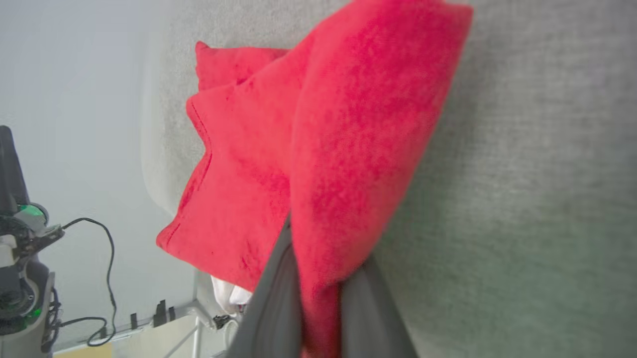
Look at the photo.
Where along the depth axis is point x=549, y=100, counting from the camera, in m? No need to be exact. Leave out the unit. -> 0.07
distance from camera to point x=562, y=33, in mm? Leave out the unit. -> 71
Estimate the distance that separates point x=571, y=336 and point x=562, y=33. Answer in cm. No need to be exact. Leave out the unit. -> 10
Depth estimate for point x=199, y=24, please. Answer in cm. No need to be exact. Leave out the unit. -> 27
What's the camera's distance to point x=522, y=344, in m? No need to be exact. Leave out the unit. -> 0.09
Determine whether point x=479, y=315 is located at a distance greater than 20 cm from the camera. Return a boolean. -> False
